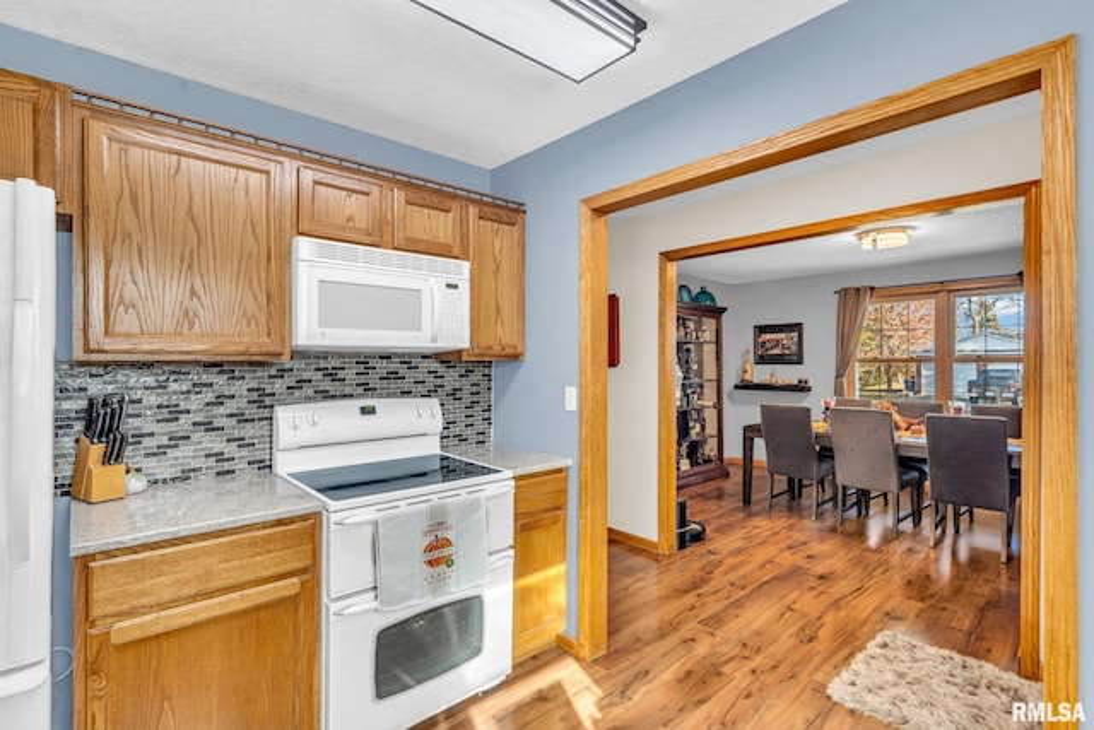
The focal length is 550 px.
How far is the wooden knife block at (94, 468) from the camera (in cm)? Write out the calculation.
Edge pixels: (86, 437), (86, 503)
Real size ≈ 21.8 cm
Apparent size = 503 - 437 = 66 px
Distance from the camera = focal length × real size / apparent size = 550 × 21.8 / 66 = 181.7 cm
